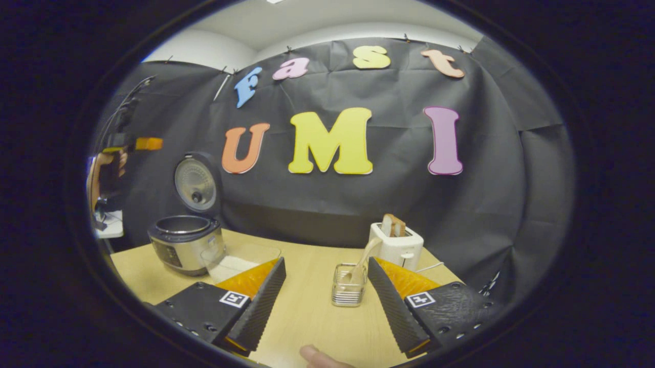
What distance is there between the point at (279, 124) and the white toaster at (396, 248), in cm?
76.7cm.
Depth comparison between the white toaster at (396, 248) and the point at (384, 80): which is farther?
The point at (384, 80).
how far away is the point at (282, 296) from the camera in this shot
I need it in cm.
34.6cm.
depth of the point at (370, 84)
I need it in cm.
59.2cm.
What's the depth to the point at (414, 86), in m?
0.522m.
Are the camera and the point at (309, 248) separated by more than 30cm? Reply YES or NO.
YES.
